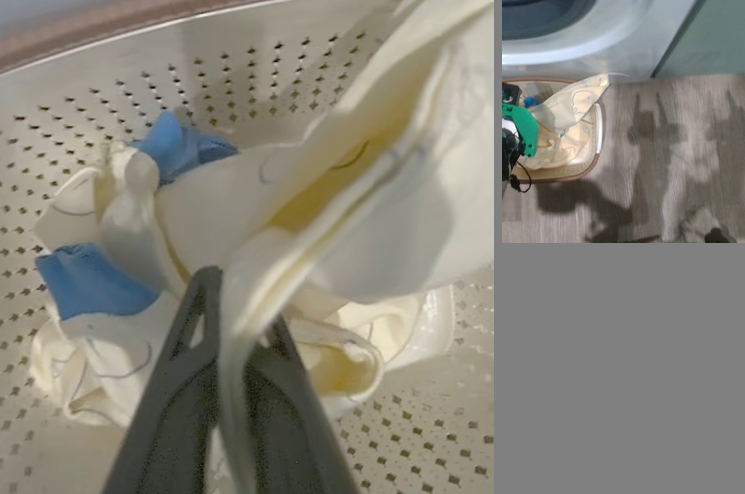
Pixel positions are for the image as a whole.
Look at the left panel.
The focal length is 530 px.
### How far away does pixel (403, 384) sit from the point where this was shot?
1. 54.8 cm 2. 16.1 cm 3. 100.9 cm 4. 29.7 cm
4

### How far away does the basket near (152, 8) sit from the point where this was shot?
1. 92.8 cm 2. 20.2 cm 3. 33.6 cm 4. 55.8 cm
2

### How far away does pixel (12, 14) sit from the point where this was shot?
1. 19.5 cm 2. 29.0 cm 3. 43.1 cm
1

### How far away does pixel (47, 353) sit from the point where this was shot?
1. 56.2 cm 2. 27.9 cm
2

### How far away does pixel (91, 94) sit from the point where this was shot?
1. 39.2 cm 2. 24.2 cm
2

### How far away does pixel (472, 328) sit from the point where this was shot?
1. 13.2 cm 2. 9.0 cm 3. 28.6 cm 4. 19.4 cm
3

